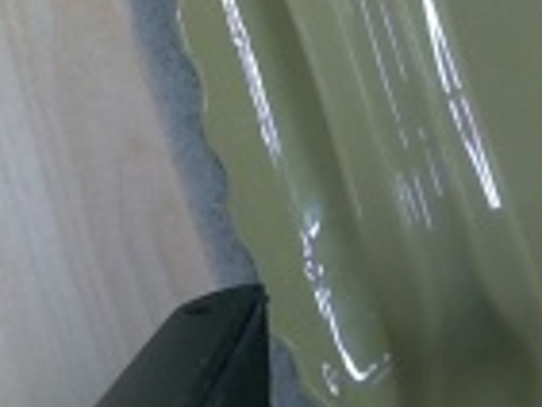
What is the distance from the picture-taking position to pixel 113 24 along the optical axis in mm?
180

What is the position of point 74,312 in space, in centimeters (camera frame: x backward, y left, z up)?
(-17.8, 3.9, -2.3)

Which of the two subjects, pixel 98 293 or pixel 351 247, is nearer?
pixel 351 247

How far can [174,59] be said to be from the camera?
6.97 inches

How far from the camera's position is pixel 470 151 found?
4.96 inches

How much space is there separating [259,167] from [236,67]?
0.016 meters

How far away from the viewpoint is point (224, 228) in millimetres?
174

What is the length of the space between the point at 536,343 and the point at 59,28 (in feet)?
0.377

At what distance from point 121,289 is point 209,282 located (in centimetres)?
1.8

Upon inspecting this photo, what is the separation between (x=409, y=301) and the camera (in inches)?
5.04

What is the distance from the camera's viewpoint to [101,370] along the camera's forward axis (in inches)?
6.96

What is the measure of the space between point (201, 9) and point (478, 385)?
0.242 ft

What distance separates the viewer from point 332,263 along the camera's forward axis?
13.4 cm

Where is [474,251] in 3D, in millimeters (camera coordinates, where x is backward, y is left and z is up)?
(-125, -31, -7)

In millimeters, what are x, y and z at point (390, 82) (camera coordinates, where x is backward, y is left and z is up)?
(-128, -18, 18)

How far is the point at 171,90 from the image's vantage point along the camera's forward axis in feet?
0.582

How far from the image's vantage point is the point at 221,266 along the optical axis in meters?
0.174

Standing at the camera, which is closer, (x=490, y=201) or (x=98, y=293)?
(x=490, y=201)

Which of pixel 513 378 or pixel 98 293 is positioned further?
pixel 98 293

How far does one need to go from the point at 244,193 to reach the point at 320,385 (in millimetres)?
34

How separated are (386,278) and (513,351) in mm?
23
